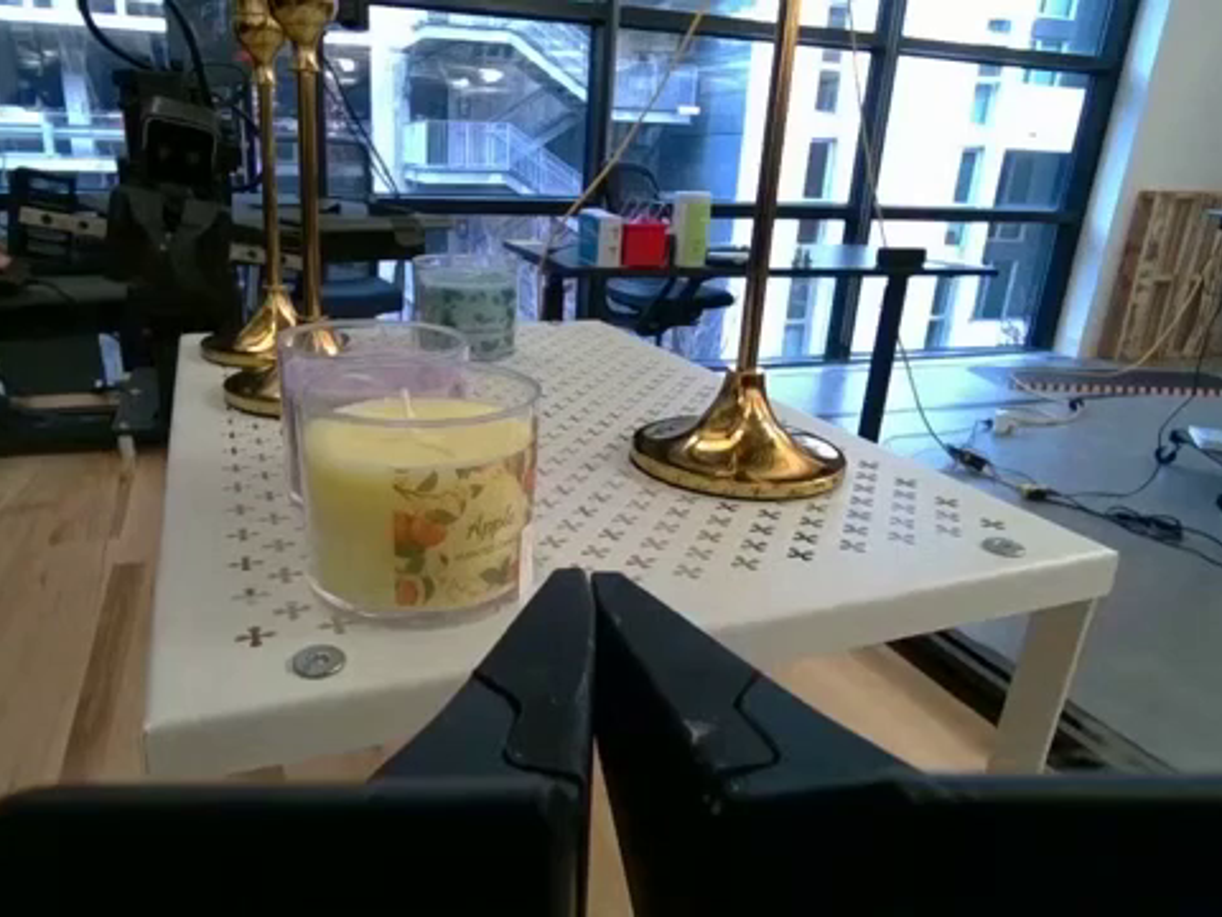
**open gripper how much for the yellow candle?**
Approximately 45 millimeters.

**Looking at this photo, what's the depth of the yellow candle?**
Its depth is about 156 millimeters.

